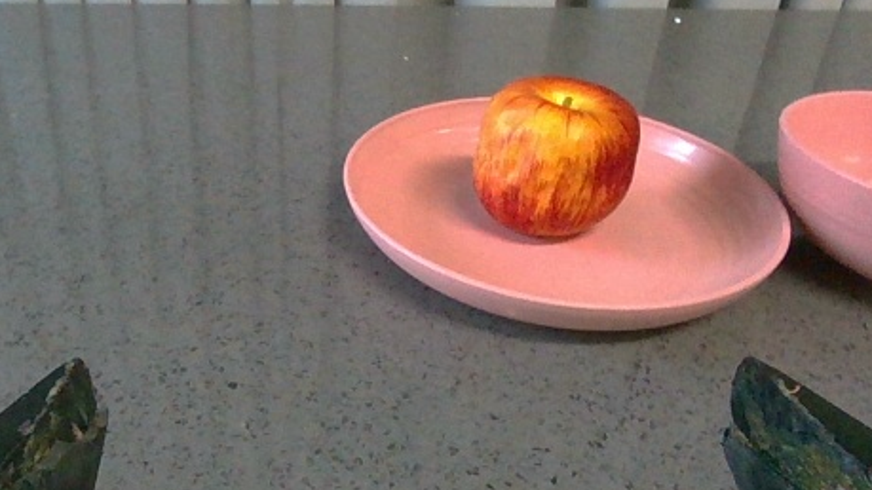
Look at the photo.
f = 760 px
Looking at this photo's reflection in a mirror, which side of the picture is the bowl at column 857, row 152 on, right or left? left
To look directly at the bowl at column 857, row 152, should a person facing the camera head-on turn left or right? left
